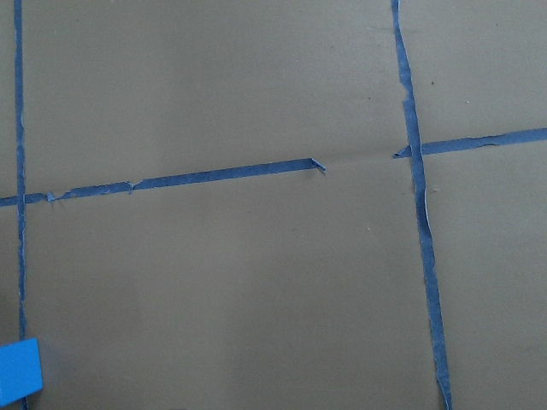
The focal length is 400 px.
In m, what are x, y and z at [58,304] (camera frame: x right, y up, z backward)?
(-0.215, -0.100, -0.393)

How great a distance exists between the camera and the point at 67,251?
396 millimetres

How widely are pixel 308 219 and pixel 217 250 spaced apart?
0.090m

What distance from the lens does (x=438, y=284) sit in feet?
1.079

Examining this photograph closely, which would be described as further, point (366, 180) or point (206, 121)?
point (206, 121)

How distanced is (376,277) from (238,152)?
0.553 feet

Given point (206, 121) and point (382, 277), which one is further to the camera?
point (206, 121)

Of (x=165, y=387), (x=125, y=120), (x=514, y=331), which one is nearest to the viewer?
(x=514, y=331)

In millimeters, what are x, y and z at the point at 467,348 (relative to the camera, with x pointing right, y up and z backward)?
(157, -118, -320)

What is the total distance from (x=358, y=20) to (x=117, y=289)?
1.120 ft

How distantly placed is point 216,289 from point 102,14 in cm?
31.1

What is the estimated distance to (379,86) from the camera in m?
0.354

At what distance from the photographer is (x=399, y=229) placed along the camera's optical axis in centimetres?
33.9

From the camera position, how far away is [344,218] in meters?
0.348

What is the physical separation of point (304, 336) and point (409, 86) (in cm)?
23.8

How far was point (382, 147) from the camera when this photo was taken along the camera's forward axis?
348mm

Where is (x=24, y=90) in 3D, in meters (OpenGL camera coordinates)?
(-0.270, 0.122, -0.425)

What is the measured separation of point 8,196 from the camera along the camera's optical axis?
16.36 inches

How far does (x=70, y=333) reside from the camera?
0.387 m

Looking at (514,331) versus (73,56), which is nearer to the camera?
(514,331)

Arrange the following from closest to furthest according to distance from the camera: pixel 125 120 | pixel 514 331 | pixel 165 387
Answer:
pixel 514 331
pixel 165 387
pixel 125 120

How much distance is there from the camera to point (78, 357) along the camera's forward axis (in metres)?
0.383

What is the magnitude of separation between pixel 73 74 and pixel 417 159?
357 millimetres
